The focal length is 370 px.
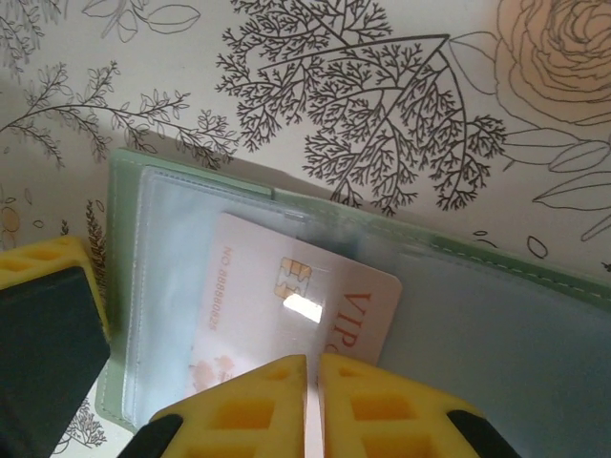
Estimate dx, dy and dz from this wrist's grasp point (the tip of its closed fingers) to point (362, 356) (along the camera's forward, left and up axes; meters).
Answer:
(0.009, -0.014, 0.001)

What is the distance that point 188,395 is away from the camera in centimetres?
13.0

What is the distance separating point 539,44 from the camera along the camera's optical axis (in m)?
0.078

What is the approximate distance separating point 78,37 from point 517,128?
5.66 inches

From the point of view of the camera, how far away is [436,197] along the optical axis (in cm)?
9.1

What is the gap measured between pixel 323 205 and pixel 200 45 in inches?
2.44

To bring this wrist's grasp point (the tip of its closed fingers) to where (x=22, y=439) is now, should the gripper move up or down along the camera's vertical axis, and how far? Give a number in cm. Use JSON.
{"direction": "down", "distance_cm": 2.1}

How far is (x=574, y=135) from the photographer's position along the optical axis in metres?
0.078

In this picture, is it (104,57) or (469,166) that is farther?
(104,57)

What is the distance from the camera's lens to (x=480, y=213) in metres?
0.087

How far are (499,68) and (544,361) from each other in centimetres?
6.8

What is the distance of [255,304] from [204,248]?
0.080ft

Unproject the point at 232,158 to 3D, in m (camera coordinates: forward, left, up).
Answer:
(0.112, 0.023, 0.021)

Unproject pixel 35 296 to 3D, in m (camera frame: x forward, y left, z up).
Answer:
(0.093, 0.069, -0.017)

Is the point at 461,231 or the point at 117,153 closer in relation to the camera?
the point at 461,231

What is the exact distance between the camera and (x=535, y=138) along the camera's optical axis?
0.266 ft

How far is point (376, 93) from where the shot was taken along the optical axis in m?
0.093

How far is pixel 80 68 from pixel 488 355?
15.9 centimetres

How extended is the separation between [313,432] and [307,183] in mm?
74

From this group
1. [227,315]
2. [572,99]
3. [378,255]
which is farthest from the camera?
[227,315]

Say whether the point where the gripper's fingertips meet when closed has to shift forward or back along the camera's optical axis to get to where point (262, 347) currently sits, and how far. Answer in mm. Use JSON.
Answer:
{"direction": "forward", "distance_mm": 21}

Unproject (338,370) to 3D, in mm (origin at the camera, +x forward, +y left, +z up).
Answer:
(80, -6, -31)

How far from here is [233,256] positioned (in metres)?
0.114

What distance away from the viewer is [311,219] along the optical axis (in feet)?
0.338

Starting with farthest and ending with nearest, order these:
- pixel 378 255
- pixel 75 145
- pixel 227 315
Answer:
pixel 75 145 → pixel 227 315 → pixel 378 255

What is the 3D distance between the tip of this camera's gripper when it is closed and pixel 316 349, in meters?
0.014

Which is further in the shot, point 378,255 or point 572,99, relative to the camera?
point 378,255
